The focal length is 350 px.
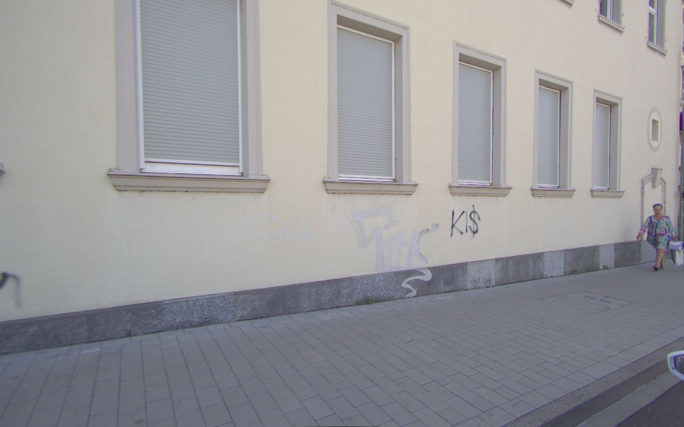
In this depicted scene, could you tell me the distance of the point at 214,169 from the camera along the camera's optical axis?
419cm

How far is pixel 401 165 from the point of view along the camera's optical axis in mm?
5393

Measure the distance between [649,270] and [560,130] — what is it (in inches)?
152

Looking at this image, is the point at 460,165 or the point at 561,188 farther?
the point at 561,188

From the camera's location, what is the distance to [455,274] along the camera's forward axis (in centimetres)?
603

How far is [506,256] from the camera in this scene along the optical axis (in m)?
6.83

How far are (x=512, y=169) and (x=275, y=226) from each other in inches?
195

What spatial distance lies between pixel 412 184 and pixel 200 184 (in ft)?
10.1

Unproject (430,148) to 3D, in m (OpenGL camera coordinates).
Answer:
(1.39, 1.06, -5.68)

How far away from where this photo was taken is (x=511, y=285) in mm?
6508

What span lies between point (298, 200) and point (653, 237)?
31.3 ft

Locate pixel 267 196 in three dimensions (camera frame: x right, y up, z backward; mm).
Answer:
(-952, 228, -4303)

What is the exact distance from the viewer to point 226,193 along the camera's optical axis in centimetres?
406

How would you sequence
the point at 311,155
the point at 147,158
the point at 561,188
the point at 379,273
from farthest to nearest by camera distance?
the point at 561,188 → the point at 379,273 → the point at 311,155 → the point at 147,158

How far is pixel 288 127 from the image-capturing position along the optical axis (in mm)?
4433

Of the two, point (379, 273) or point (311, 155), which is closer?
point (311, 155)

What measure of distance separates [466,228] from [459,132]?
1.69 m

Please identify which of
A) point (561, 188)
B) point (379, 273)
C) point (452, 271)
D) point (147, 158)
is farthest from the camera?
point (561, 188)

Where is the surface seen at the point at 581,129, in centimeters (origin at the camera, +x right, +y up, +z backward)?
(558, 196, -827)

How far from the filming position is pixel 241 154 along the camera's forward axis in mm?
4209

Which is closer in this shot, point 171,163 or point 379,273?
point 171,163

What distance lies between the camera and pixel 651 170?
1008 cm

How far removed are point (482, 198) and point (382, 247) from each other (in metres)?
2.40
